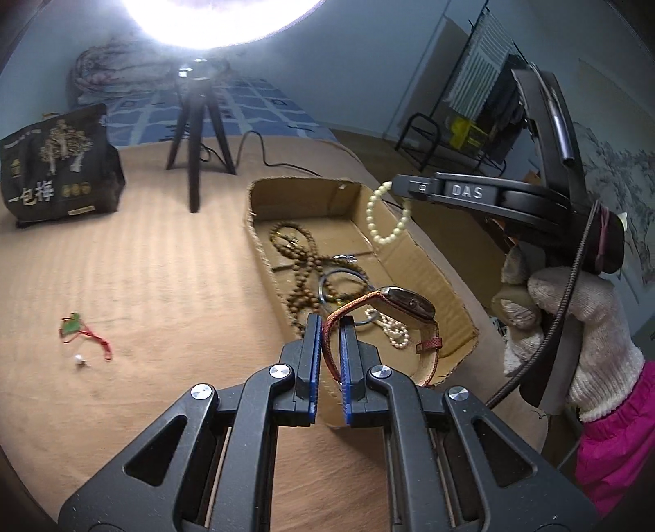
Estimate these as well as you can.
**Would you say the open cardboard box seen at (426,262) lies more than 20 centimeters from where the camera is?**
Yes

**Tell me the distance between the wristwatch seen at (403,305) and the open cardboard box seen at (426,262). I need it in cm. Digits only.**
19

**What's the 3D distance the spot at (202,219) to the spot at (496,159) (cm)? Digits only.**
263

